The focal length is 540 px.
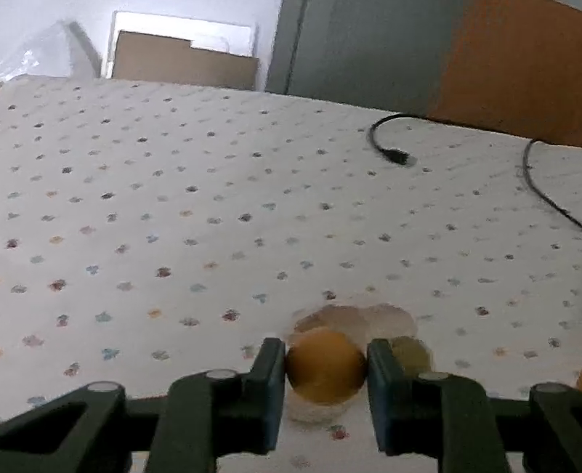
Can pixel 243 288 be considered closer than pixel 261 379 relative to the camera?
No

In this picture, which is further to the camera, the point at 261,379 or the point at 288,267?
the point at 288,267

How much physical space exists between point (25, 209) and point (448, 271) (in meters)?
0.26

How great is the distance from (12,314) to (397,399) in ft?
0.65

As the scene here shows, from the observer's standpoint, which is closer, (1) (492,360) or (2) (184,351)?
(2) (184,351)

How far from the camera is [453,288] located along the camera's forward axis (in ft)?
1.00

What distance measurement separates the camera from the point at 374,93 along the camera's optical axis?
1724 mm

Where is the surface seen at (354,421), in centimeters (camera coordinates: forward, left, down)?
(21.9, -2.6, 7.8)

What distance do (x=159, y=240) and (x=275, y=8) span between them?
1458 millimetres

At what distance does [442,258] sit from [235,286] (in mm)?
136

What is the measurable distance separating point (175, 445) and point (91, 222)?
24.8 centimetres

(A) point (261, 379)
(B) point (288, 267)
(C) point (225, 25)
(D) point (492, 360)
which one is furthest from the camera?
(C) point (225, 25)

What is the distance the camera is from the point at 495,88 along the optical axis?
685 mm

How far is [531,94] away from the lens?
71.4 cm

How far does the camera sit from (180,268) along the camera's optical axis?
0.928ft

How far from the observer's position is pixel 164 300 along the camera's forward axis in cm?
26.0

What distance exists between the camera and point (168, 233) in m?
0.31

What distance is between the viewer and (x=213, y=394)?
10.1 centimetres

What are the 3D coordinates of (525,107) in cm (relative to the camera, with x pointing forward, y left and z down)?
(71.4, -33.7, -18.7)

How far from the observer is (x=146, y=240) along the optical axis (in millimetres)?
298

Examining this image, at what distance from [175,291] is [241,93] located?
291 mm

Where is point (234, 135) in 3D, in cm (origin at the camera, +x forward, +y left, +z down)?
(42.8, 4.6, -8.1)

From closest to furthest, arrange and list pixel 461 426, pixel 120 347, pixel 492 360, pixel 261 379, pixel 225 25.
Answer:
1. pixel 461 426
2. pixel 261 379
3. pixel 120 347
4. pixel 492 360
5. pixel 225 25
